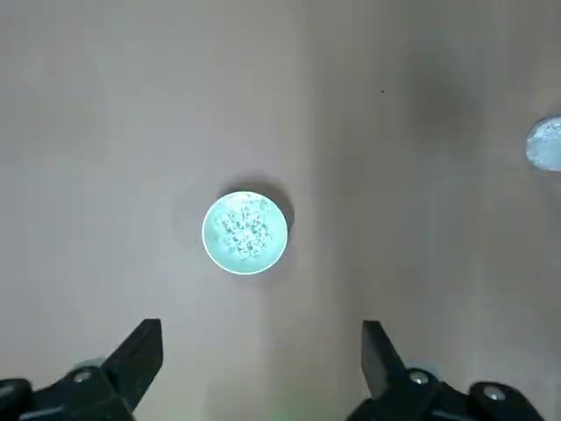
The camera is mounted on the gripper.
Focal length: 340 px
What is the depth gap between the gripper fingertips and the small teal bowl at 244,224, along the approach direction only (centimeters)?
About 41.5cm.
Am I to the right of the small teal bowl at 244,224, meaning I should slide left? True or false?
True.
